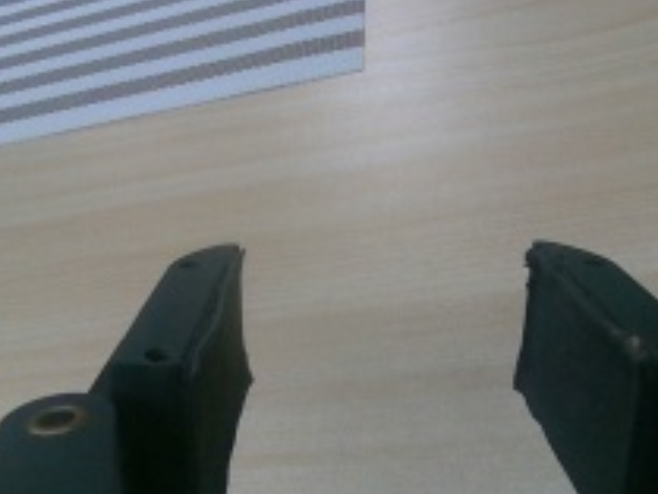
depth check: pixel (420, 476) vs pixel (118, 275), which is farther
Pixel (118, 275)

How far does the camera sit from pixel (313, 338)?
17.7cm

Identify whichever of pixel (149, 67) and the placemat seen at (36, 42) lies farther from the camera. (Use "none" if it's out of view.)
The placemat seen at (36, 42)

